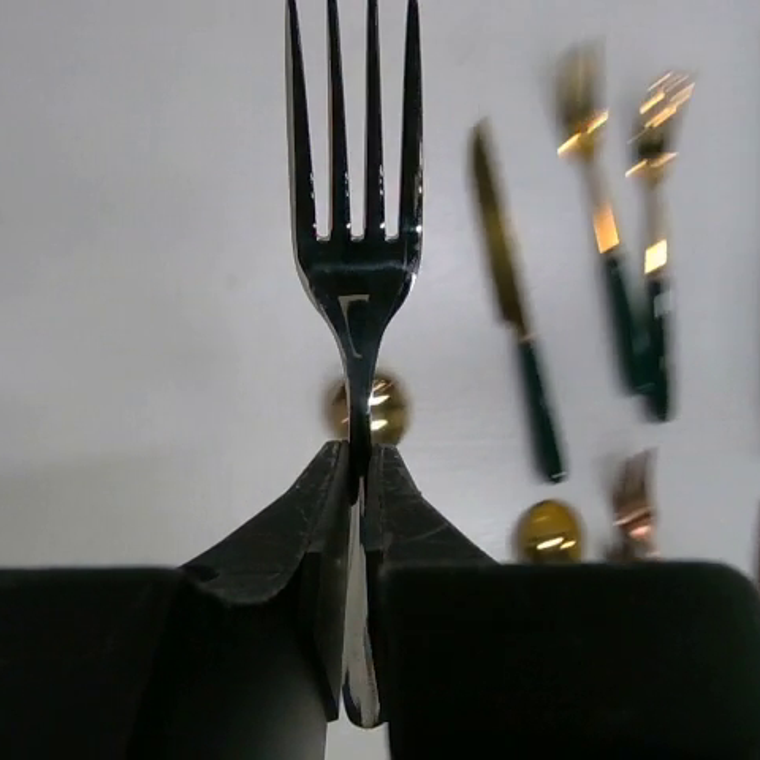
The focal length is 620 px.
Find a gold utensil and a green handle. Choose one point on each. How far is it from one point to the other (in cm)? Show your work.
Gold utensil: pixel (548, 529), depth ~ 34.7 cm
Green handle: pixel (542, 423), depth ~ 33.7 cm
Gap in the image plane ~ 6.0 cm
Depth gap = 34.7 - 33.7 = 1.0 cm
Distance = sqrt(gap in the image plane**2 + depth gap**2) = sqrt(6.0**2 + 1.0**2) = 6.1 cm
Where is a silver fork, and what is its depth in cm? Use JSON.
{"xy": [358, 277], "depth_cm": 13.2}
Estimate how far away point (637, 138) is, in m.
0.34
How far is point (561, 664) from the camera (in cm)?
3.1
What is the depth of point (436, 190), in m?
0.32
